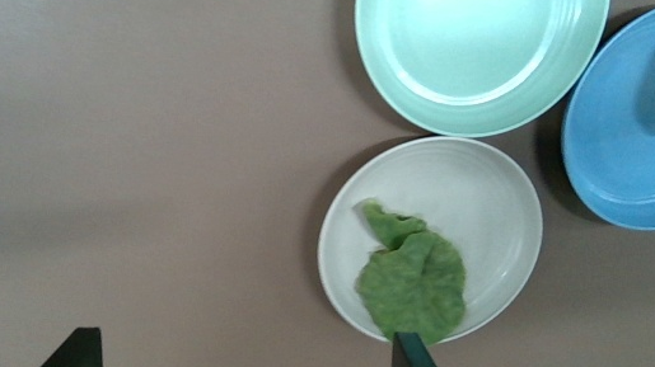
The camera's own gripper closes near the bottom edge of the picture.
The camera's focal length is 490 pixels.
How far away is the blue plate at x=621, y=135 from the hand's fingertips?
Roughly 421 mm
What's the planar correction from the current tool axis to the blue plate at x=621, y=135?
Right: 312 mm, up: 69 mm
